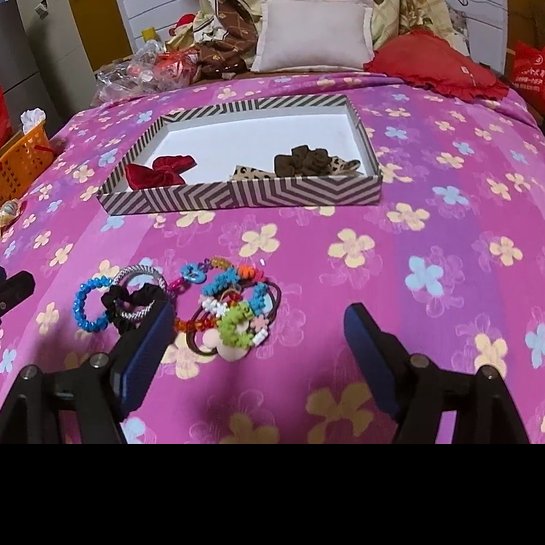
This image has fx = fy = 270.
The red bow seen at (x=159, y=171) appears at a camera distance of 31 cm.
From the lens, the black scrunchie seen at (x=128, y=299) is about 20 cm away.
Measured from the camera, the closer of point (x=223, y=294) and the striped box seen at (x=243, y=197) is point (x=223, y=294).
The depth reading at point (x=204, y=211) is 29 cm.
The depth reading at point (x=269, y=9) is 78 cm.
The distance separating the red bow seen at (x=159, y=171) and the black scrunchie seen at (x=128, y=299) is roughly 17 cm.
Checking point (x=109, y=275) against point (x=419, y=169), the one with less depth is point (x=109, y=275).
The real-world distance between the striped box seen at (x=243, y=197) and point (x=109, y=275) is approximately 16 cm.
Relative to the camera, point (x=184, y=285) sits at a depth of 22 cm.
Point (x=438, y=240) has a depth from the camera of 22 cm.
